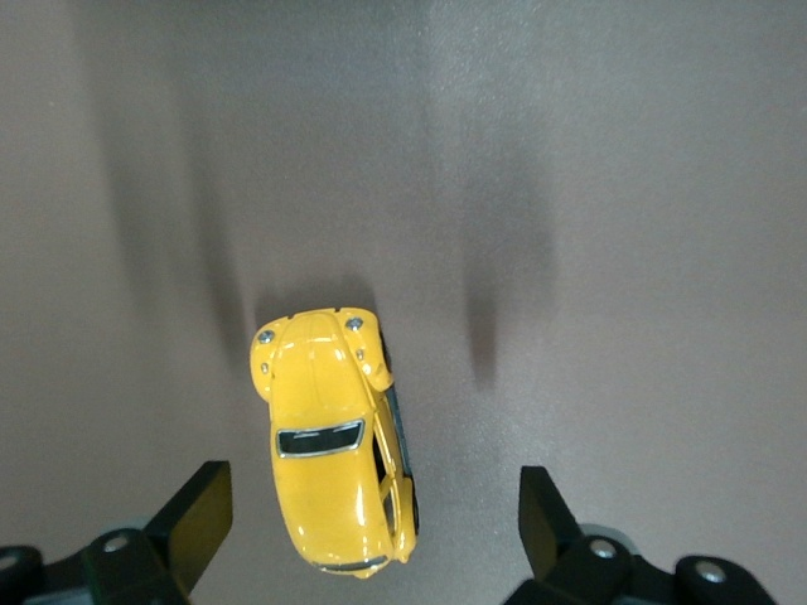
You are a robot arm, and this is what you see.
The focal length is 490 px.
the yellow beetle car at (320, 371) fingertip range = 1.8 in.
